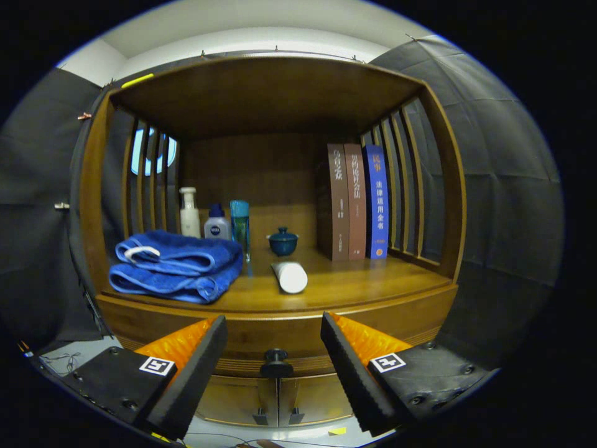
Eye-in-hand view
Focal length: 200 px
how far the white tube at 291,275 from the dark blue lidded cup at 283,241
I need it in cm.
18.6 cm
Need depth of the white tube at 291,275 from the camera. I need it in cm.
24.9 cm
Say the depth of the dark blue lidded cup at 283,241. I need it in cm.
43.1 cm
Estimate the camera's range to the tall teal bottle at 239,225. I need it in cm.
40.6 cm
Say the depth of the folded blue towel at 176,266. I need it in cm.
21.9 cm
Tell which is farther away: the white pump bottle at 189,213 or the spot at pixel 415,311.
the white pump bottle at 189,213
